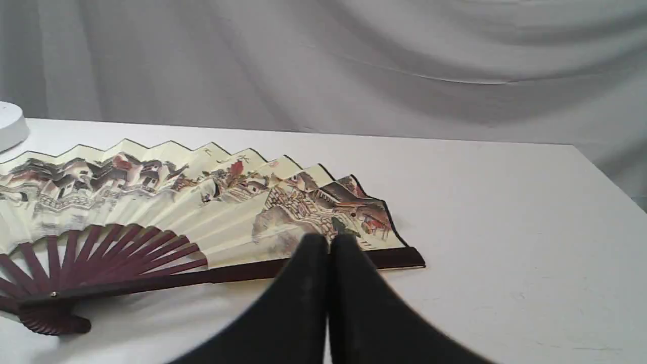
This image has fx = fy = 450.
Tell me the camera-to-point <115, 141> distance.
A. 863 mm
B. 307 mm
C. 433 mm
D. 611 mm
D

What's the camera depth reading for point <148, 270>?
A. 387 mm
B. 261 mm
A

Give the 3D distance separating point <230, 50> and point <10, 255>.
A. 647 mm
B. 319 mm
A

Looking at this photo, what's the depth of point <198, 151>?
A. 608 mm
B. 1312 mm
A

